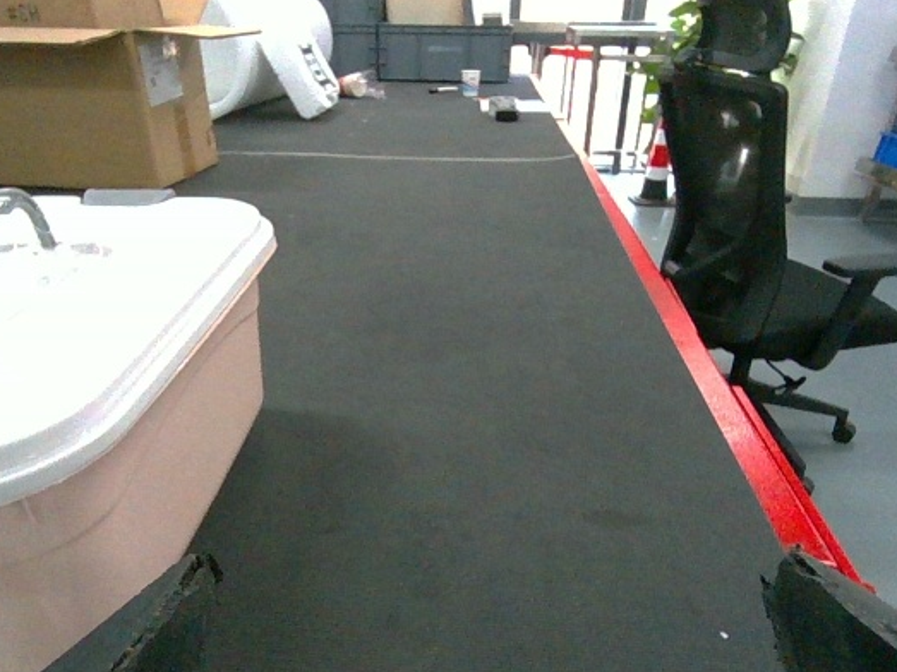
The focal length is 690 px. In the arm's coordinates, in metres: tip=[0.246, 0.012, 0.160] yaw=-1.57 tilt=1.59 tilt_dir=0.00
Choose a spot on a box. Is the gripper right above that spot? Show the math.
Box: at (38, 489)
Where the gripper would land: below the picture
Gap right in the picture ≈ -0.147 m
Gap up in the picture ≈ 0.120 m
Picture right, in the arm's axes = (cos(yaw), sin(yaw)) = (cos(-1.57), sin(-1.57)) = (0.001, -1.000)
Picture up, in the arm's axes = (-sin(yaw), cos(yaw)) = (1.000, 0.001)
Move = gap right · picture right + gap up · picture up = -0.147 · (0.001, -1.000) + 0.120 · (1.000, 0.001) = (0.120, 0.147) m
Target = tip + move = (0.246, 0.012) + (0.120, 0.147) = (0.366, 0.159) m
Length of the move = √(0.120² + 0.147²) = 0.190 m
Lined up (within 0.02 m)? 0.190 ≥ 0.02, so no
